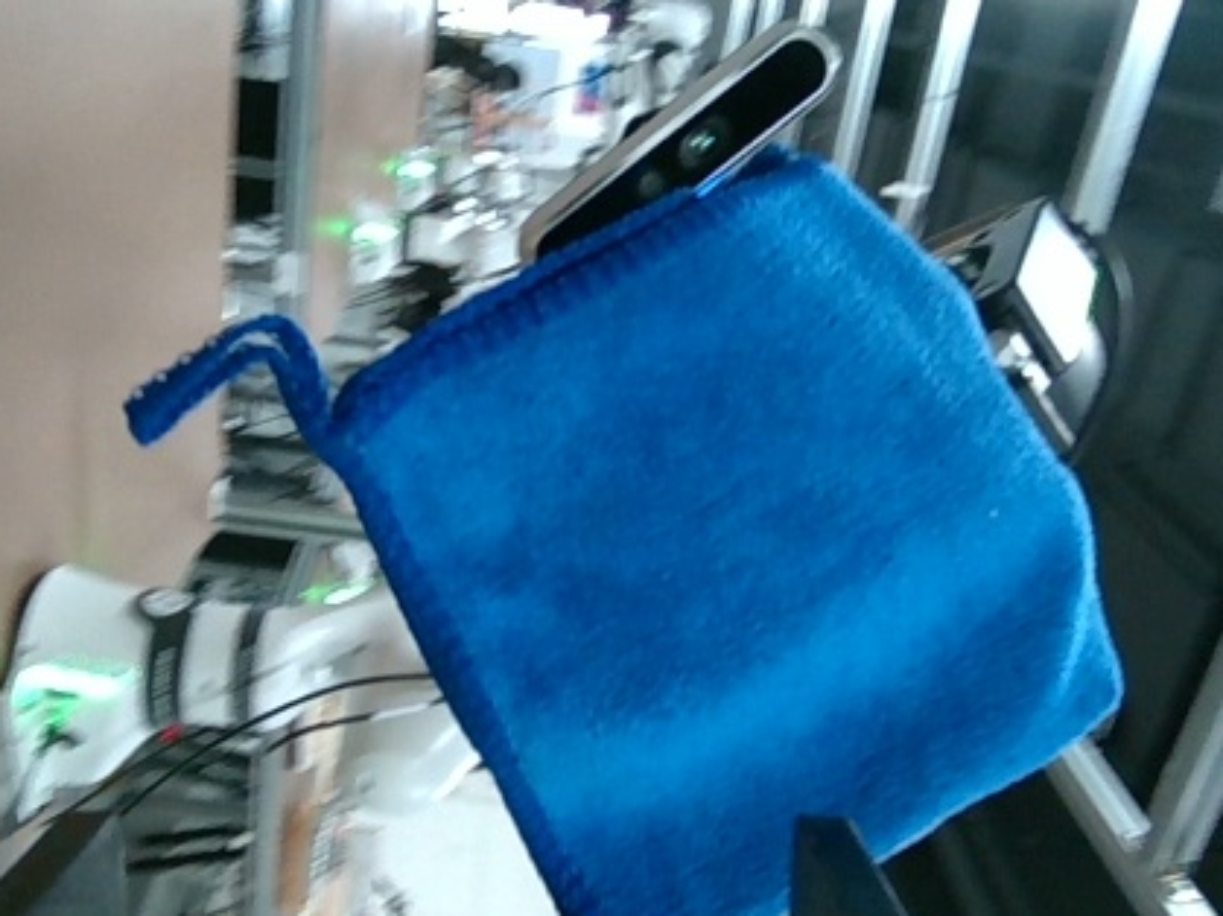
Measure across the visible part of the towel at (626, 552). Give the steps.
Actual span ≈ 10.9 cm
Opposite edges: (429, 667), (984, 344)
Span in the image = √((984 - 429)² + (667 - 344)²) = 642 px
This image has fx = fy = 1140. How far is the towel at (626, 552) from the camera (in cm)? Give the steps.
Distance from the camera = focal length · actual span / span in the image = 1140 · 10.9 / 642 = 19.4 cm
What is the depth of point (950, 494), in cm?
18.8
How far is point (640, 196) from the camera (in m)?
0.236
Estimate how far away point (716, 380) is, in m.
0.191
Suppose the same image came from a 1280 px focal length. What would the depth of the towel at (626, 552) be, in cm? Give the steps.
Distance from the camera = focal length · actual span / span in the image = 1280 · 10.9 / 642 = 21.7 cm
